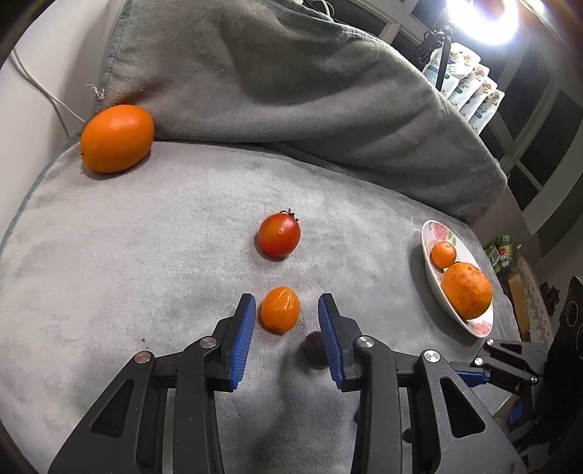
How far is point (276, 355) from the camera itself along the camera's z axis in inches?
4.86

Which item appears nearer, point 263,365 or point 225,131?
point 263,365

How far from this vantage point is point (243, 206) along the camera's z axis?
0.19 meters

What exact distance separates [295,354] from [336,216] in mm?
151

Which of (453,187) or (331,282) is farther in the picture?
(453,187)

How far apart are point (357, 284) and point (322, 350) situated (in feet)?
0.27

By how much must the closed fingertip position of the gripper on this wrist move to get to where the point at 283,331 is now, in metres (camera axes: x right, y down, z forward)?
(-0.002, 0.023, 0.006)

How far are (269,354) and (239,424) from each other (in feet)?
0.16

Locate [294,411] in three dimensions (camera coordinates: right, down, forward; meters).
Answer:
(0.004, 0.098, 0.103)

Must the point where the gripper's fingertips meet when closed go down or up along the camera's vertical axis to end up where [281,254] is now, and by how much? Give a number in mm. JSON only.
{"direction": "up", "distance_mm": 26}

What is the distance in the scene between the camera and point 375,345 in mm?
75

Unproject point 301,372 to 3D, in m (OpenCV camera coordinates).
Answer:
(0.008, 0.080, 0.121)

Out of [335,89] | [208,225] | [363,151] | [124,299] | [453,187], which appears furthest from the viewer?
[453,187]

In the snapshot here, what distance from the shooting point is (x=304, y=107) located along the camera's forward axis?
0.745ft

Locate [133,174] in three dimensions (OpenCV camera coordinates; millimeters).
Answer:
(-139, -61, 161)

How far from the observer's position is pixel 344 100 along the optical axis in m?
0.23

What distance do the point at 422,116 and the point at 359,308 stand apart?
0.28 metres

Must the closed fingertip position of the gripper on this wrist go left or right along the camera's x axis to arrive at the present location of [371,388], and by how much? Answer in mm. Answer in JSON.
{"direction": "right", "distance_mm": 26}

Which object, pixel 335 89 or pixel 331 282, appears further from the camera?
pixel 335 89

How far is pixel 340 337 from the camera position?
0.08 meters

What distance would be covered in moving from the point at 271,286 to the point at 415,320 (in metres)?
0.15

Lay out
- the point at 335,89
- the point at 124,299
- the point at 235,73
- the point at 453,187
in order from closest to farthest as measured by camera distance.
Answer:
the point at 124,299, the point at 235,73, the point at 335,89, the point at 453,187

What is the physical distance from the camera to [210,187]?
18.8 centimetres

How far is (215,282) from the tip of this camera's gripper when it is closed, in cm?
4.8

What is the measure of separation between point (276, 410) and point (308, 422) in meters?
0.02

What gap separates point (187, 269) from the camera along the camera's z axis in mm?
135

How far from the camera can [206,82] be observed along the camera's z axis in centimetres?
18.5
